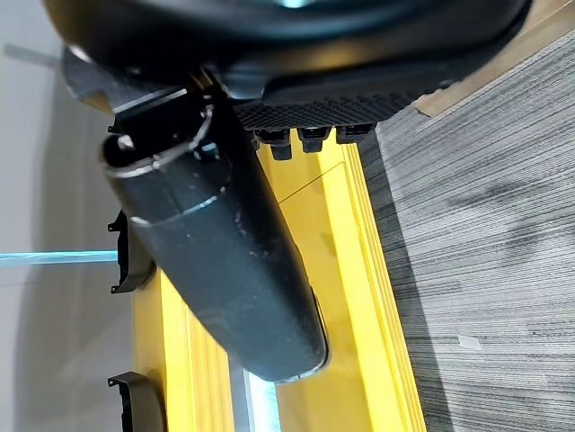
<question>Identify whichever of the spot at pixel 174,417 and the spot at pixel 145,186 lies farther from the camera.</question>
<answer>The spot at pixel 174,417 lies farther out.</answer>
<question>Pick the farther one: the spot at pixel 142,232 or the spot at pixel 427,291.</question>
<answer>It's the spot at pixel 427,291.</answer>
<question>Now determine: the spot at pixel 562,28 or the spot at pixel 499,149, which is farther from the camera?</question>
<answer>That's the spot at pixel 499,149.</answer>
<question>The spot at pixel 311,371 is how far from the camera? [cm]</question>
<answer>I'd say 11.3 centimetres.</answer>
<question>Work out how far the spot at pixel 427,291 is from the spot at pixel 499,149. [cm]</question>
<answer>Looks like 36.5 centimetres.</answer>
